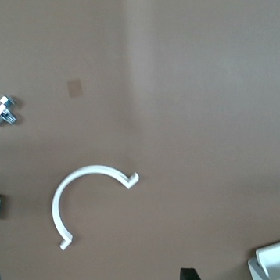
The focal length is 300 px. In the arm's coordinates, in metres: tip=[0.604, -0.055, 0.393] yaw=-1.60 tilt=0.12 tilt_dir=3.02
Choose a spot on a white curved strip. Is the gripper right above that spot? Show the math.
White curved strip: pixel (67, 181)
Going straight down, the gripper lands at: (107, 151)
Error right in the image: about -0.074 m
Error up in the image: about -0.053 m
Image right, in the arm's axes = (cos(yaw), sin(yaw)) = (cos(-1.60), sin(-1.60)) = (-0.029, -1.000)
Image up, in the arm's axes = (-sin(yaw), cos(yaw)) = (1.000, -0.029)
Move = error right * image right + error up * image up = -0.074 * (-0.029, -1.000) + (-0.053) * (1.000, -0.029) = (-0.051, 0.076) m
Target = tip + move = (0.604, -0.055) + (-0.051, 0.076) = (0.553, 0.021) m
Length of the move = sqrt((-0.051)^2 + 0.076^2) = 0.092 m
Lined up (within 0.02 m)? 0.092 >= 0.02, so no
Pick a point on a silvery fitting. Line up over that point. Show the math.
Silvery fitting: pixel (3, 113)
Going straight down, the gripper lands at: (107, 151)
Error right in the image: about -0.181 m
Error up in the image: about 0.073 m
Image right, in the arm's axes = (cos(yaw), sin(yaw)) = (cos(-1.60), sin(-1.60)) = (-0.029, -1.000)
Image up, in the arm's axes = (-sin(yaw), cos(yaw)) = (1.000, -0.029)
Move = error right * image right + error up * image up = -0.181 * (-0.029, -1.000) + 0.073 * (1.000, -0.029) = (0.078, 0.179) m
Target = tip + move = (0.604, -0.055) + (0.078, 0.179) = (0.682, 0.124) m
Length of the move = sqrt(0.078^2 + 0.179^2) = 0.195 m
Lined up before moving (within 0.02 m)? 0.195 >= 0.02, so no
